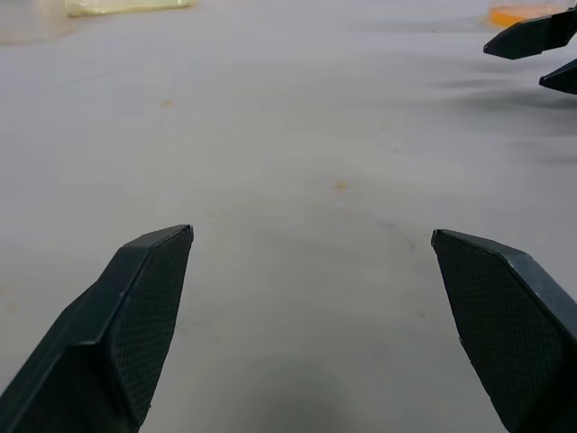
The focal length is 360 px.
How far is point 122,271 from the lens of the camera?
67 mm

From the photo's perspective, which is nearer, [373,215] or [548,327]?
[548,327]

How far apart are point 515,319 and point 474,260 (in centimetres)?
1.7

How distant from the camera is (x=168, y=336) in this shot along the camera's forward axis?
80mm

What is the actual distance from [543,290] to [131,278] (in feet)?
0.249

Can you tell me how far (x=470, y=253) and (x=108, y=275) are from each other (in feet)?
0.256

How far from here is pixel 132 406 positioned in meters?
0.063

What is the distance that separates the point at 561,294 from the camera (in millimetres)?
63

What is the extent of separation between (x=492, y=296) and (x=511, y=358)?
12 mm

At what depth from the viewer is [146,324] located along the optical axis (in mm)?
69

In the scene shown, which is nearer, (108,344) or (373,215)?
(108,344)

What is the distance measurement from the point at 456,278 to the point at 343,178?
0.354 feet

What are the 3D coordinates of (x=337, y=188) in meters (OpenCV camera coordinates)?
(0.026, -0.015, 0.183)

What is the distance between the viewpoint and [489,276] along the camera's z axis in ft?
0.245

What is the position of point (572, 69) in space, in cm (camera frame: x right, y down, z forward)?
(18.9, -9.8, 23.2)

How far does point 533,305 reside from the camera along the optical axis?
0.205ft

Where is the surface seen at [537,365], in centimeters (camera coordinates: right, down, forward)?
(4.4, 2.6, 6.1)

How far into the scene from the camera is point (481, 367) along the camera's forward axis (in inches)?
2.98

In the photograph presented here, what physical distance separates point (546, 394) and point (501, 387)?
1.1 cm

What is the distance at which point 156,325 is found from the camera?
0.241 feet
